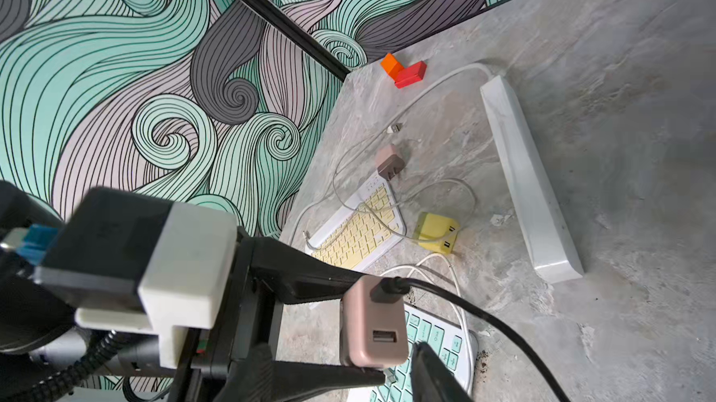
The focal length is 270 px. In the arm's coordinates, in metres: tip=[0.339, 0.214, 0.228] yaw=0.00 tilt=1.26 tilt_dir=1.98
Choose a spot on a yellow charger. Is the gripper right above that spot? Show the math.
Yellow charger: pixel (436, 232)
Going straight down, the gripper lands at: (565, 385)
Gap right in the image: about -0.067 m
Gap up in the image: about 0.148 m
Image right, in the arm's axes = (cos(yaw), sin(yaw)) = (cos(0.00), sin(0.00)) = (1.000, 0.000)
Image up, in the arm's axes = (-sin(yaw), cos(yaw)) = (0.000, 1.000)
Move = gap right * image right + gap up * image up = -0.067 * (1.000, 0.000) + 0.148 * (0.000, 1.000) = (-0.067, 0.148) m
New position = tip + move = (0.339, 0.214) + (-0.067, 0.148) = (0.272, 0.362) m
Distance to move = sqrt((-0.067)^2 + 0.148^2) = 0.162 m
Lined up (within 0.02 m)? 0.162 >= 0.02, so no
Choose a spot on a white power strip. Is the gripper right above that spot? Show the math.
White power strip: pixel (529, 181)
Going straight down, the gripper lands at: (565, 385)
Gap right in the image: about 0.041 m, ignoring height (the point only appears left of the landing spot because of the viewpoint)
Gap up in the image: about 0.146 m
Image right, in the arm's axes = (cos(yaw), sin(yaw)) = (cos(0.00), sin(0.00)) = (1.000, 0.000)
Image up, in the arm's axes = (-sin(yaw), cos(yaw)) = (0.000, 1.000)
Move = gap right * image right + gap up * image up = 0.041 * (1.000, 0.000) + 0.146 * (0.000, 1.000) = (0.041, 0.146) m
New position = tip + move = (0.339, 0.214) + (0.041, 0.146) = (0.380, 0.360) m
Distance to move = sqrt(0.041^2 + 0.146^2) = 0.152 m
Lined up (within 0.02 m)? 0.152 >= 0.02, so no
